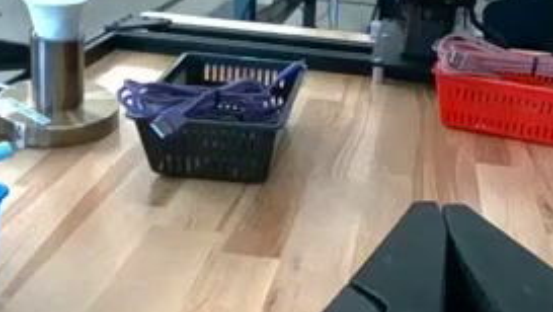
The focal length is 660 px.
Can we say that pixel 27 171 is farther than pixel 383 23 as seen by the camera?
No

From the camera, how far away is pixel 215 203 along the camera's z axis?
47.9cm

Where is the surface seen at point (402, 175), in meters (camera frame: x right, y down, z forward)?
(0.103, 0.016, 0.525)

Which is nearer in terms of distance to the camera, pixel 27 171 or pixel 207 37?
pixel 27 171

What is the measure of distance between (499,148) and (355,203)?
0.582 ft

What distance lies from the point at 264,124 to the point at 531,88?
0.821 ft

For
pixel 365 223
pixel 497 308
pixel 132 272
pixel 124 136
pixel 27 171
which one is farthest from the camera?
pixel 124 136

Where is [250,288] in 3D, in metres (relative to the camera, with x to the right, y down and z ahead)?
(-0.014, 0.076, 0.389)

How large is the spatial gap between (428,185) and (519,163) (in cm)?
10.1

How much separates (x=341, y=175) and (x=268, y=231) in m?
0.102

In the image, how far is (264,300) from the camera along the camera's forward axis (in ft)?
1.244

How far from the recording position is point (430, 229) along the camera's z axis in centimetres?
9.3

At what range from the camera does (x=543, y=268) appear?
77mm

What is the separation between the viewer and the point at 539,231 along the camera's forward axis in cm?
44.7

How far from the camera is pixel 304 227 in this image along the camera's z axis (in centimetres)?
45.1

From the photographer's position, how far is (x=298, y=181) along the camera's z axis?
1.686ft

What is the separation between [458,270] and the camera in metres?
0.084

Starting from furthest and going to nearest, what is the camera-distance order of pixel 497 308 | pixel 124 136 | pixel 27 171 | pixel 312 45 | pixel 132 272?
pixel 312 45 > pixel 124 136 > pixel 27 171 > pixel 132 272 > pixel 497 308

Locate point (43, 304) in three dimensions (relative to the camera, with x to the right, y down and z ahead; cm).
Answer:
(-12.2, 7.9, 37.7)

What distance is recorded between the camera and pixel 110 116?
578 millimetres

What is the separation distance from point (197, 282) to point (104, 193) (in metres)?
0.130

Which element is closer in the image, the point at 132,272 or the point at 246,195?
the point at 132,272

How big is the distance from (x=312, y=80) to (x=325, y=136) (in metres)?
0.156
